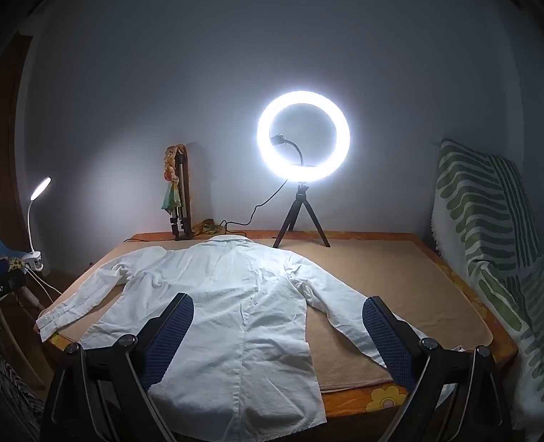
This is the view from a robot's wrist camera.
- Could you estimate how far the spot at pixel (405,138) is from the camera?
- Estimated at 0.646 m.
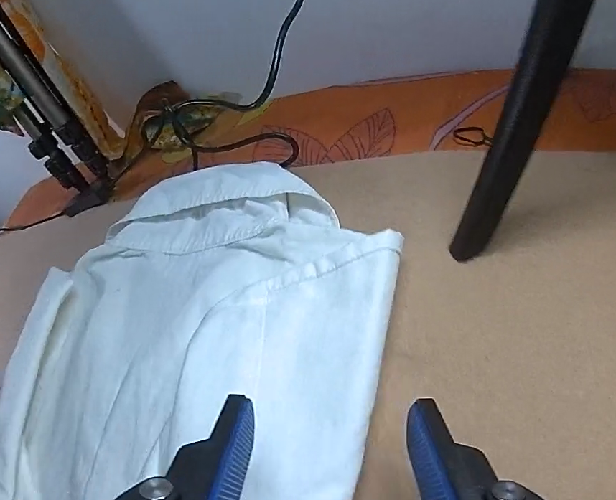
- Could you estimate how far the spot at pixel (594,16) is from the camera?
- Estimated at 0.187 m.
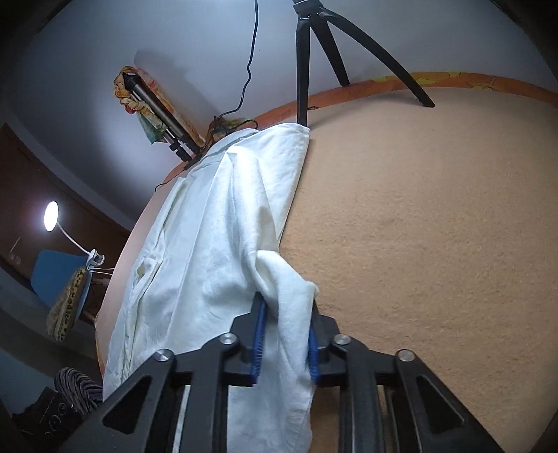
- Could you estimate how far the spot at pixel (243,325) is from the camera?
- Estimated at 0.088 m.
